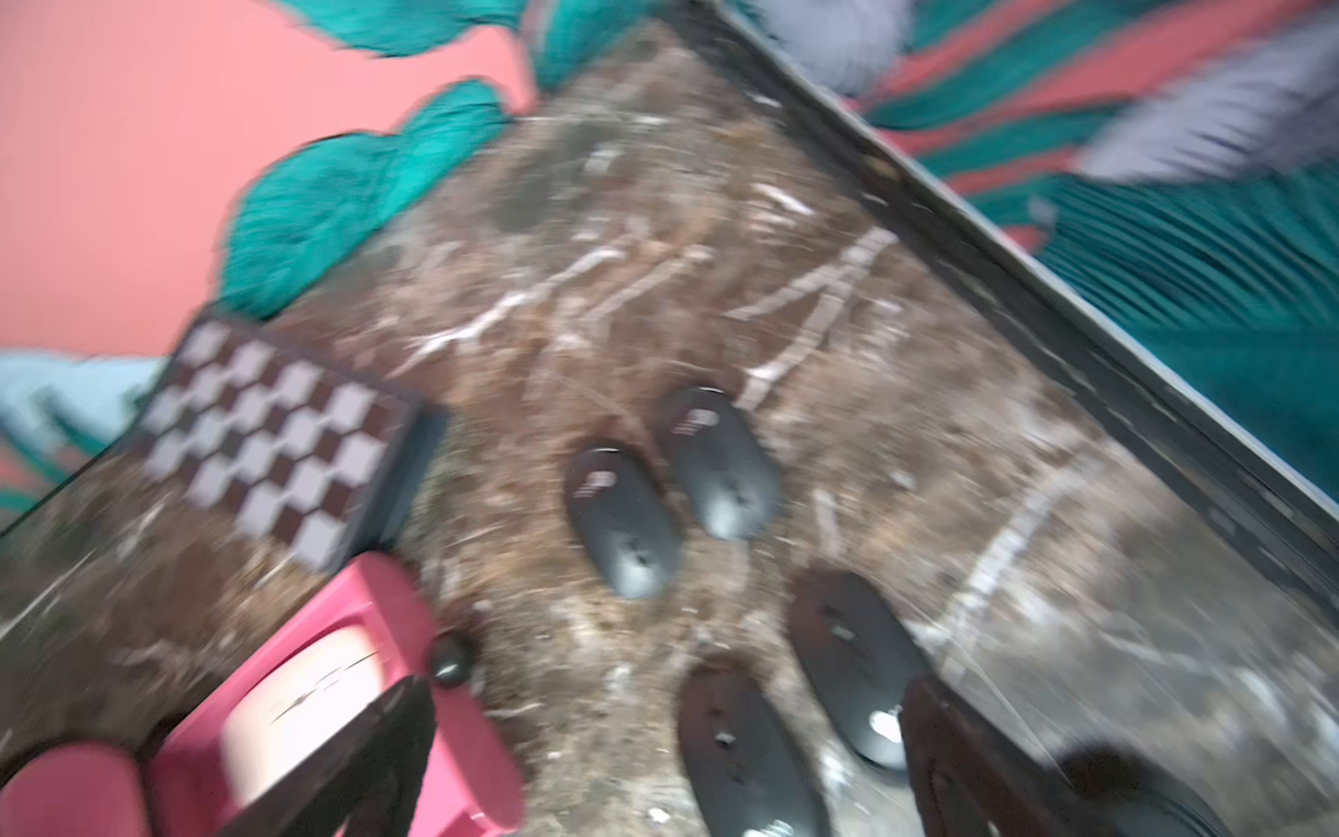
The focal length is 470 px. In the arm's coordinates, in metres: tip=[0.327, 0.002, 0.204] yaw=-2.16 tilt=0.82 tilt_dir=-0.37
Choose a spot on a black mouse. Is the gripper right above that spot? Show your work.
Black mouse: pixel (750, 780)
Spot straight below the gripper: (742, 638)
Gap right in the picture ≈ 0.004 m
Gap up in the picture ≈ -0.058 m
Picture right, in the arm's axes = (cos(yaw), sin(yaw)) = (cos(-2.16), sin(-2.16)) = (-0.556, -0.831)
Picture up, in the arm's axes = (-sin(yaw), cos(yaw)) = (0.831, -0.556)
Move = gap right * picture right + gap up * picture up = 0.004 * (-0.556, -0.831) + (-0.058) * (0.831, -0.556) = (-0.050, 0.029) m
Target = tip + move = (0.327, 0.002) + (-0.050, 0.029) = (0.277, 0.031) m
Distance to move = sqrt((-0.050)^2 + 0.029^2) = 0.058 m
Lined up (within 0.02 m)? 0.058 >= 0.02, so no
